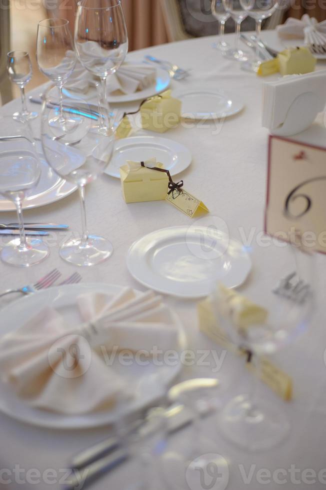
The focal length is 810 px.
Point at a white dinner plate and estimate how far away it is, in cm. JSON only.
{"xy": [188, 261], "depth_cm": 104.2}
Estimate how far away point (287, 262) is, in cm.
90.8
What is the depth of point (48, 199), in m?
1.16
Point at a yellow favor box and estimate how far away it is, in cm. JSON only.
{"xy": [143, 182], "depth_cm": 116.1}
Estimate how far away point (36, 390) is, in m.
0.85
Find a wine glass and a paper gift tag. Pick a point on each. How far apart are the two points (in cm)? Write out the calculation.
Wine glass: pixel (269, 339), depth ≈ 83.0 cm
Paper gift tag: pixel (187, 203), depth ≈ 114.6 cm
Offset in the image plane ≈ 17.3 cm
Depth offset = 114.6 - 83.0 = 31.6 cm
Total distance = √(offset in the image plane² + depth offset²) = √(17.3² + 31.6²) = 36.0 cm
